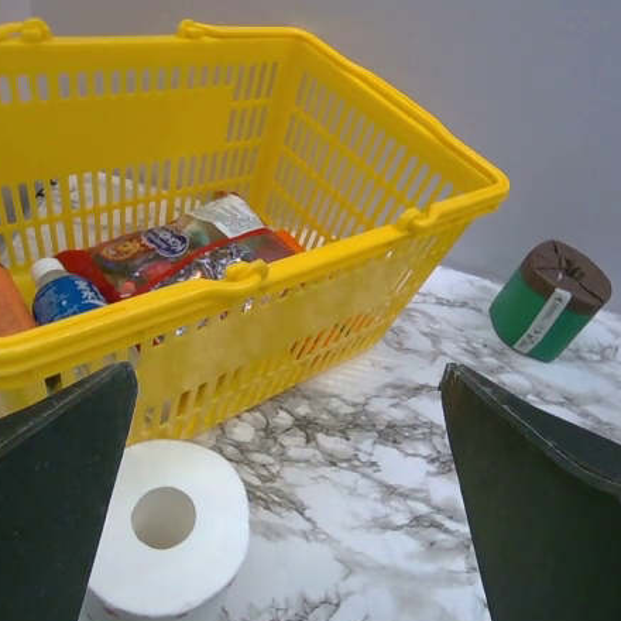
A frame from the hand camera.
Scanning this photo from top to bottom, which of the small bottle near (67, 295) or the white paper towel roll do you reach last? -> the white paper towel roll
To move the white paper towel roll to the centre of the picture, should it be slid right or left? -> right
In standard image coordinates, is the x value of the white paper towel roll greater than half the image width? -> no
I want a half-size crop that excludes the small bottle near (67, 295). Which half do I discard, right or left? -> left
